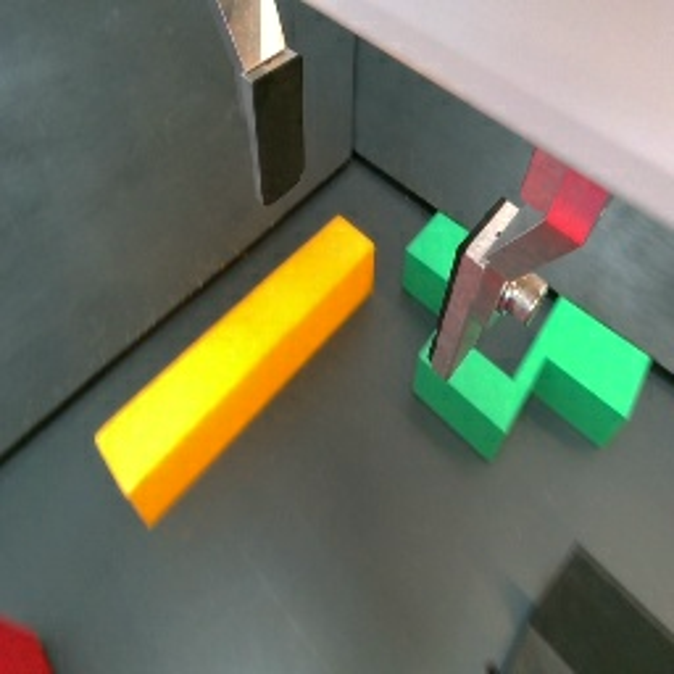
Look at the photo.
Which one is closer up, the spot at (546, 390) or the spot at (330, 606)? The spot at (330, 606)
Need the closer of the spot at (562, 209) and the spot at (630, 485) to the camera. The spot at (562, 209)
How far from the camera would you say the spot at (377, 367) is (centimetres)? Roughly 29 centimeters
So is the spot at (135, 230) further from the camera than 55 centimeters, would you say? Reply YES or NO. NO
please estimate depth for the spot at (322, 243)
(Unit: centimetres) Roughly 30 centimeters
